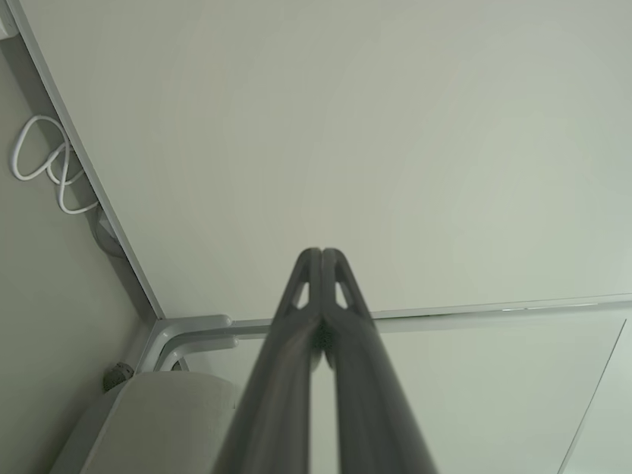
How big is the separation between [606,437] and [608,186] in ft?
3.291

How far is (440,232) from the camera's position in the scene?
782mm

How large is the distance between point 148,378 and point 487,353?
831mm

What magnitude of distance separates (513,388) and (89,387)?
3.592 ft

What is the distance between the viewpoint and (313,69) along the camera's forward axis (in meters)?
0.613

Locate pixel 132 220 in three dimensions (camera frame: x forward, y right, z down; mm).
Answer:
(794, -384, -35)

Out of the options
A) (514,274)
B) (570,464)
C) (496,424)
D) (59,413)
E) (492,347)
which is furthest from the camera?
(570,464)

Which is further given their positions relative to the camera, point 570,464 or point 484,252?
point 570,464

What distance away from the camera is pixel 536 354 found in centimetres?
97.7

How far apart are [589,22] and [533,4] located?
10.1 cm

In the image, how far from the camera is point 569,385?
104.5 centimetres

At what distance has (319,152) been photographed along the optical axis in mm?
692

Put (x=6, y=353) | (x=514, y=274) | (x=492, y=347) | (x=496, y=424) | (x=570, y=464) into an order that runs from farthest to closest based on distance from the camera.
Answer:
(x=570, y=464), (x=496, y=424), (x=492, y=347), (x=514, y=274), (x=6, y=353)

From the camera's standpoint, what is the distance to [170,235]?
0.811 meters

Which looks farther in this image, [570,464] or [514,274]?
[570,464]

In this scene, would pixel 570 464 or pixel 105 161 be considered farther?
pixel 570 464

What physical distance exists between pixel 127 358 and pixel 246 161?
0.583m

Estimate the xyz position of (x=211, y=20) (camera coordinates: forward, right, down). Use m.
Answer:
(0.577, -0.162, -0.339)

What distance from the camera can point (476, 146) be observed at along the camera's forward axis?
674 mm

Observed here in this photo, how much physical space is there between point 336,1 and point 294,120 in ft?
0.650

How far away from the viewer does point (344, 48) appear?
1.944 ft

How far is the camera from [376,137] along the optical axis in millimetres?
673

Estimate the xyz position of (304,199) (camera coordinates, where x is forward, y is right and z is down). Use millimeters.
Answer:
(752, -21, -75)
